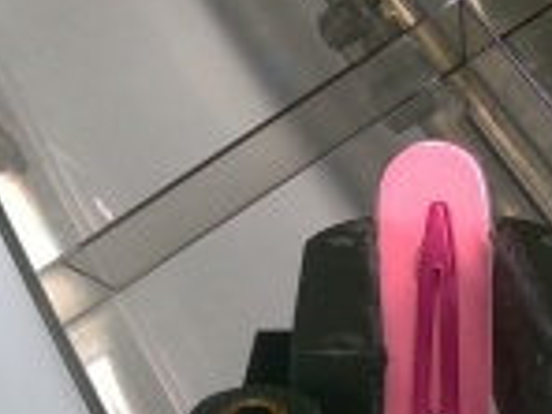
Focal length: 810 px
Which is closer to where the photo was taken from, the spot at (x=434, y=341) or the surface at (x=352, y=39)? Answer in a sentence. The nearer one is the spot at (x=434, y=341).
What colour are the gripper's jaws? Black or very dark grey
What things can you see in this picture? Dark gripper jaws, a pink object with a rounded end between them, a clear panel with dark edges, a metallic rod and a pale grey surface.
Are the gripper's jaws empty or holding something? Holding something
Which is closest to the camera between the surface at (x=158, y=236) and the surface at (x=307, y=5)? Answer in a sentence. I'd say the surface at (x=158, y=236).
